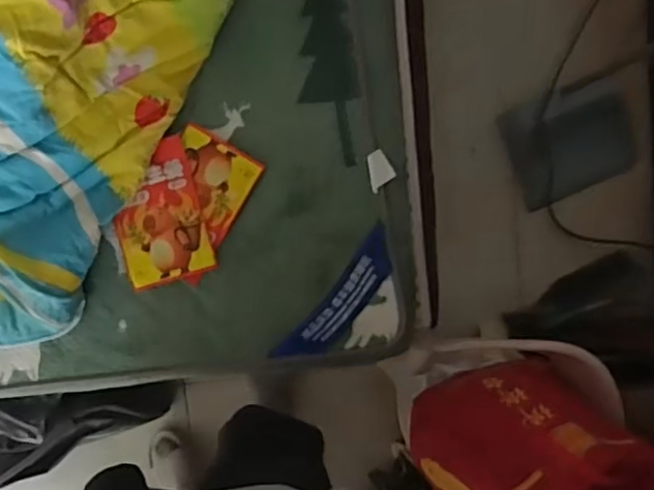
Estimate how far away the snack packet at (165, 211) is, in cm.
99.6
